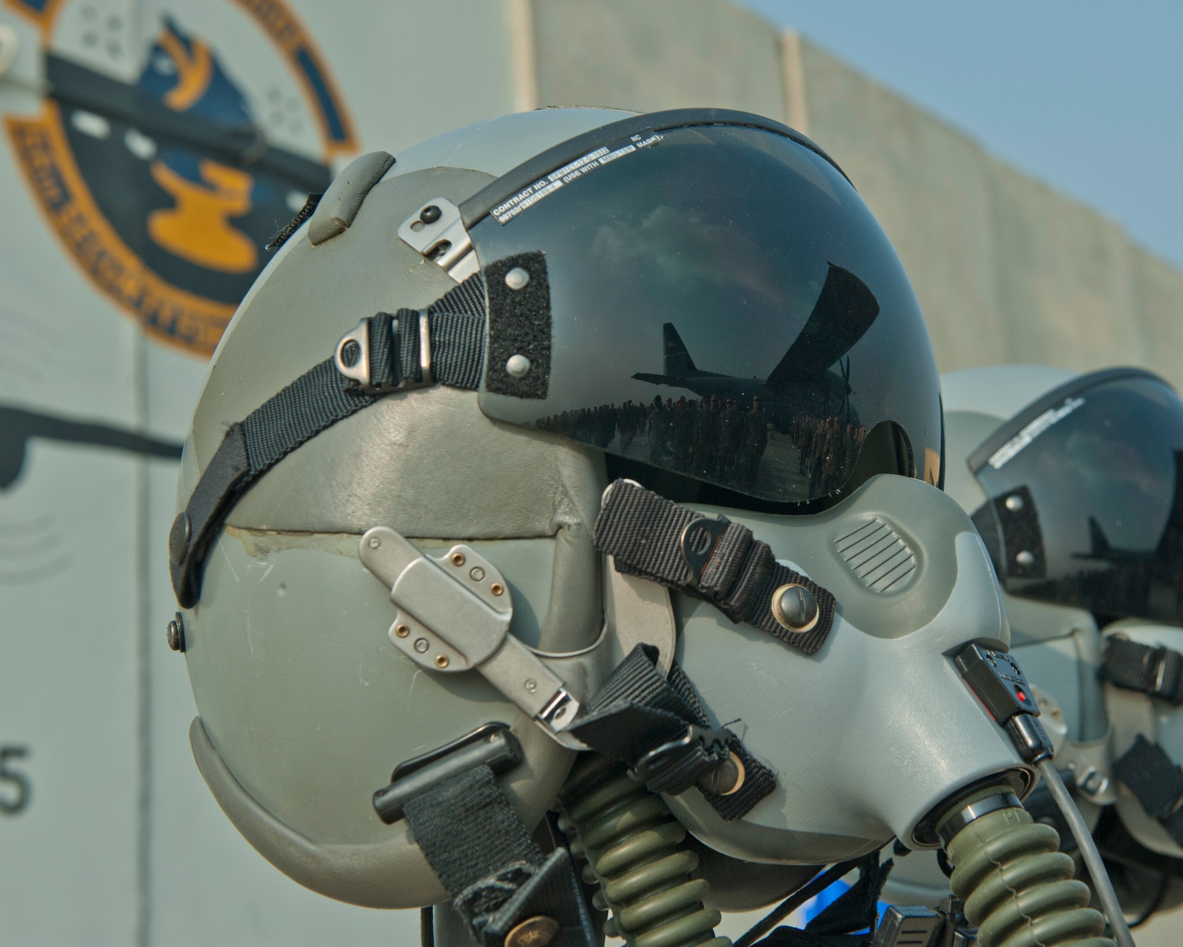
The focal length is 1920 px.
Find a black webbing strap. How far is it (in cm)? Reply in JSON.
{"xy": [319, 415], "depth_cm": 74.2}
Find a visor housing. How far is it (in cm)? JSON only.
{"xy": [721, 316], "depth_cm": 73.7}
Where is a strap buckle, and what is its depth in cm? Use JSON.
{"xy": [447, 766], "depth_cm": 71.9}
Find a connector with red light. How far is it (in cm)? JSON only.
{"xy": [1005, 698], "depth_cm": 71.7}
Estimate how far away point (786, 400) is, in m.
0.743
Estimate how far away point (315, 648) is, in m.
0.733
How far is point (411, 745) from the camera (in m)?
0.726
